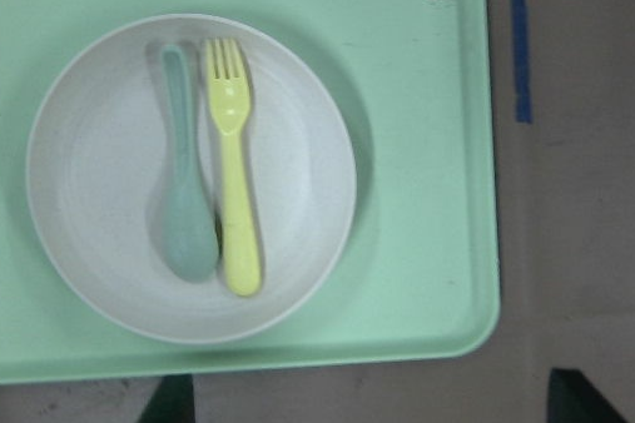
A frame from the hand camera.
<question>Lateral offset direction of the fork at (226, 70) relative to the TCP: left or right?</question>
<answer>left</answer>
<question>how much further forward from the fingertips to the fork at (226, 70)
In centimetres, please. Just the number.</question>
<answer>20.7</answer>
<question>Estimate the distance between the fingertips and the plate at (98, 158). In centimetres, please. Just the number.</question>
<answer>26.7</answer>
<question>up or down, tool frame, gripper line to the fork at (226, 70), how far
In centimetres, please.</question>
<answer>up: 10.3</answer>
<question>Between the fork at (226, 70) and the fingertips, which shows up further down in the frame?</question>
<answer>the fingertips</answer>
